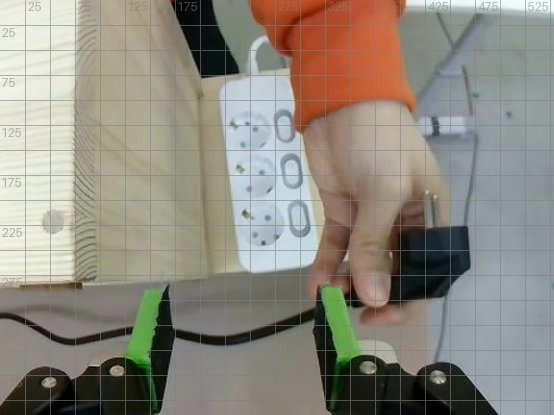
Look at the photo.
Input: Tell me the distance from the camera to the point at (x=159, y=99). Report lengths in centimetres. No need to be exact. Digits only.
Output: 26
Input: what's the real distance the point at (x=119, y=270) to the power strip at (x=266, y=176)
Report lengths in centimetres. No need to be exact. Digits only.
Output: 23
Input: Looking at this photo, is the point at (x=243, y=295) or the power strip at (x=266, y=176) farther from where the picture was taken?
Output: point at (x=243, y=295)
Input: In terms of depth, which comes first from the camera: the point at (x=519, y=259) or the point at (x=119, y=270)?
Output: point at (x=119, y=270)
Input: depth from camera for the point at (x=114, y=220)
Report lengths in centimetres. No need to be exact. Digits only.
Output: 17
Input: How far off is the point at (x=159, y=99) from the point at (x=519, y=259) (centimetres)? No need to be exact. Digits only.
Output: 143
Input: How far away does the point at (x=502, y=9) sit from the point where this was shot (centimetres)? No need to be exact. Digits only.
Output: 54
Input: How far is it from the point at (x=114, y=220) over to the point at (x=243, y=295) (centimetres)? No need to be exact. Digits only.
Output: 31
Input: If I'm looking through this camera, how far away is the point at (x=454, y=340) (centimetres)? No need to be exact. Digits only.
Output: 132
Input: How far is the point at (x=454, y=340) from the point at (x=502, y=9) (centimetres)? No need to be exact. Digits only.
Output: 107
